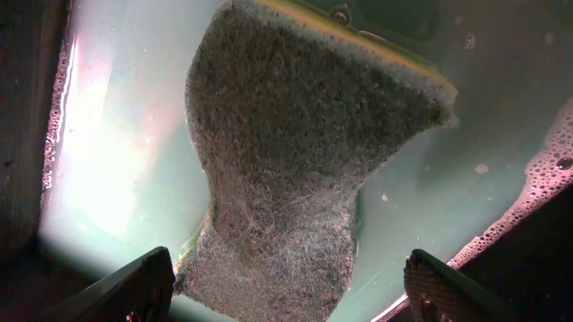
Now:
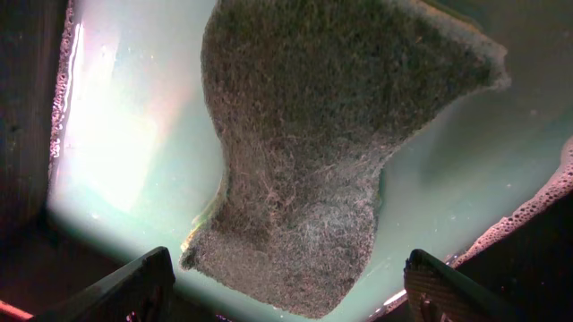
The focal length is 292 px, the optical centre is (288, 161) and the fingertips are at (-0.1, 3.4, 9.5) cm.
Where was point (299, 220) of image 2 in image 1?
[280, 246]
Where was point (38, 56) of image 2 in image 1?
[33, 96]
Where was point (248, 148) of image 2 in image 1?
[230, 181]
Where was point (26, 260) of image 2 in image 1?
[17, 289]
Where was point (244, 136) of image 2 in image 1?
[226, 169]
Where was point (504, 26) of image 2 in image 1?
[459, 65]
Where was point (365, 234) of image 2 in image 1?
[345, 256]
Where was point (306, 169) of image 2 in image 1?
[283, 200]
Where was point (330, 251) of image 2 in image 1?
[312, 274]
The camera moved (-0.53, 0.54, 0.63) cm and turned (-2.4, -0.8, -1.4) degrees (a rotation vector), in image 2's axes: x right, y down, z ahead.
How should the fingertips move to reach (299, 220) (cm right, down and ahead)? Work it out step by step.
In image 1: (280, 246)
Lens distortion: small
With the camera's turn undone = (280, 246) rotated by (2.4, 0.8, 1.4) degrees = (282, 233)
Shift in x = 282 - 299 = -17 px
Pixels from centre = 282 - 288 = -6 px
Depth = (focal length * move right - pixels from centre * move ahead) / shift = (292 * (-0.53) - (-6) * 0.63) / (-17) = (-154.76 - (-3.78)) / (-17) = -150.98 / (-17) = 8.9 cm
Right of the camera = (x - centre x) * depth / focal length = (299 - 288) * 8.9 / 292 = 0.3 cm
Down from the camera = (y - centre y) * depth / focal length = (220 - 161) * 8.9 / 292 = 1.8 cm
Offset = (right, down, depth) - fingertips = (0.3, 1.8, 8.9) - (-0.1, 3.4, 9.5) = (0.4, -1.6, -0.6) cm
Is that point where the fingertips would close? maybe
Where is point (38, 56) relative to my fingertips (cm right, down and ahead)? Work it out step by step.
In image 1: (33, 96)
Lens distortion: small
With the camera's turn undone = (33, 96) rotated by (2.4, 0.8, 1.4) degrees = (39, 78)
Shift in y = 78 - 56 = 22 px
Pixels from centre = 78 - 161 = -83 px
Depth = (focal length * move down - pixels from centre * move ahead) / shift = (292 * 0.54 - (-83) * 0.63) / 22 = (157.68 - (-52.29)) / 22 = 209.97 / 22 = 9.5 cm
Right of the camera = (x - centre x) * depth / focal length = (38 - 288) * 9.5 / 292 = -8.1 cm
Down from the camera = (y - centre y) * depth / focal length = (56 - 161) * 9.5 / 292 = -3.4 cm
Offset = (right, down, depth) - fingertips = (-8.1, -3.4, 9.5) - (-0.1, 3.4, 9.5) = (-8.0, -6.8, 0.0) cm
Is that point where the fingertips would close? no
